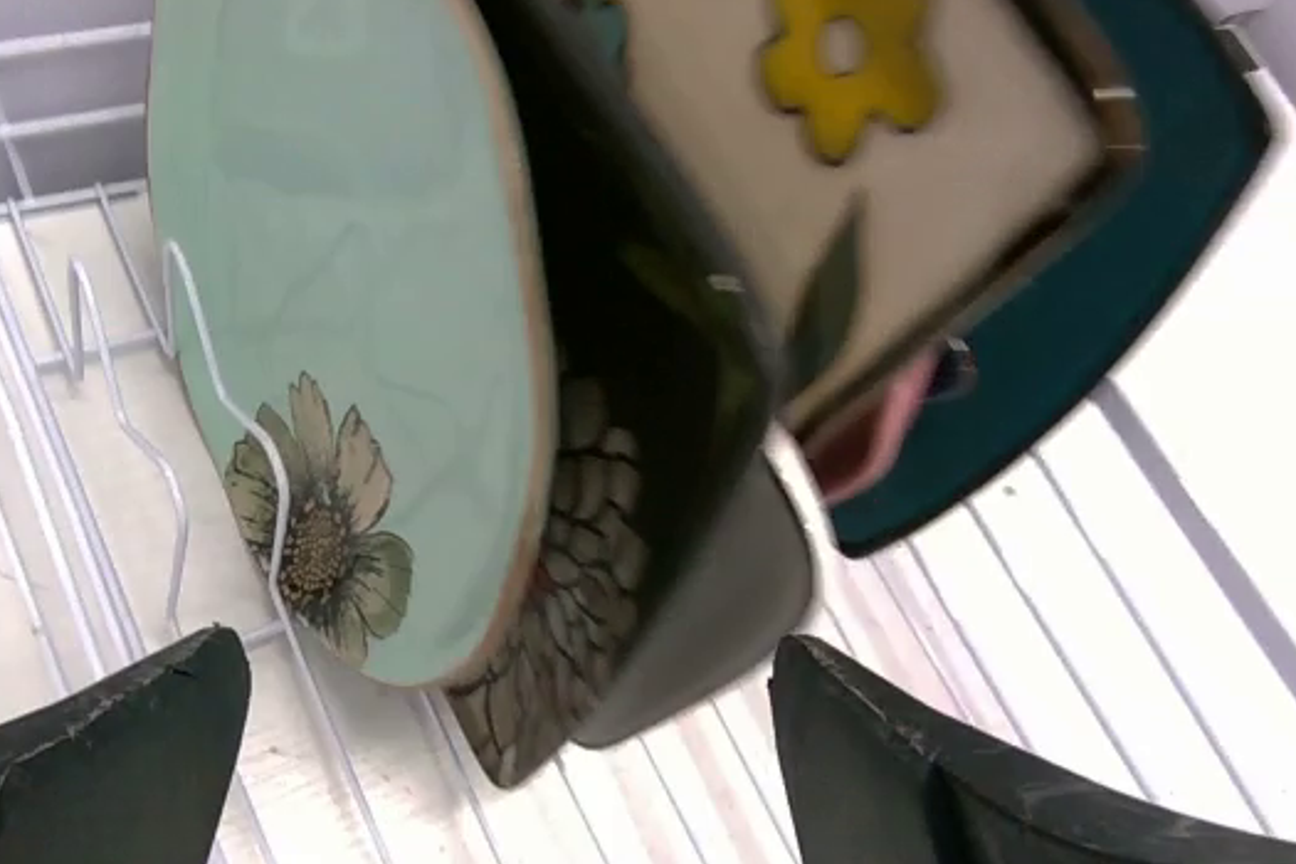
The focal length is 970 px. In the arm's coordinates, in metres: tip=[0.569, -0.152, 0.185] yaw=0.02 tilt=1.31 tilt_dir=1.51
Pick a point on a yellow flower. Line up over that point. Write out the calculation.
Yellow flower: at (882, 95)
Where the gripper would land: (357, 809)
Gap right in the image ≈ 0.064 m
Gap up in the image ≈ 0.110 m
Image right, in the arm's axes = (cos(yaw), sin(yaw)) = (cos(0.02), sin(0.02)) = (1.000, 0.020)
Image up, in the arm's axes = (-sin(yaw), cos(yaw)) = (-0.020, 1.000)
Move = gap right × image right + gap up × image up = 0.064 × (1.000, 0.020) + 0.110 × (-0.020, 1.000) = (0.062, 0.111) m
Goal = tip + move = (0.569, -0.152) + (0.062, 0.111) = (0.631, -0.041) m
Distance to move = √(0.062² + 0.111²) = 0.127 m
Lined up before the move (within 0.02 m)? 0.127 ≥ 0.02, so no
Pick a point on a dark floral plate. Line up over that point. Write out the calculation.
Dark floral plate: at (620, 465)
Where the gripper would land: (357, 809)
Gap right in the image ≈ 0.029 m
Gap up in the image ≈ 0.050 m
Image right, in the arm's axes = (cos(yaw), sin(yaw)) = (cos(0.02), sin(0.02)) = (1.000, 0.020)
Image up, in the arm's axes = (-sin(yaw), cos(yaw)) = (-0.020, 1.000)
Move = gap right × image right + gap up × image up = 0.029 × (1.000, 0.020) + 0.050 × (-0.020, 1.000) = (0.028, 0.051) m
Goal = tip + move = (0.569, -0.152) + (0.028, 0.051) = (0.597, -0.101) m
Distance to move = √(0.028² + 0.051²) = 0.058 m
Lined up before the move (within 0.02 m)? 0.058 ≥ 0.02, so no
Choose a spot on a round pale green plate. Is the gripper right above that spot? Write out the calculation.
Round pale green plate: at (336, 317)
Where the gripper would land: (357, 809)
Gap right in the image ≈ -0.028 m
Gap up in the image ≈ 0.094 m
Image right, in the arm's axes = (cos(yaw), sin(yaw)) = (cos(0.02), sin(0.02)) = (1.000, 0.020)
Image up, in the arm's axes = (-sin(yaw), cos(yaw)) = (-0.020, 1.000)
Move = gap right × image right + gap up × image up = -0.028 × (1.000, 0.020) + 0.094 × (-0.020, 1.000) = (-0.030, 0.093) m
Goal = tip + move = (0.569, -0.152) + (-0.030, 0.093) = (0.539, -0.059) m
Distance to move = √((-0.030)² + 0.093²) = 0.098 m
Lined up (within 0.02 m)? 0.098 ≥ 0.02, so no
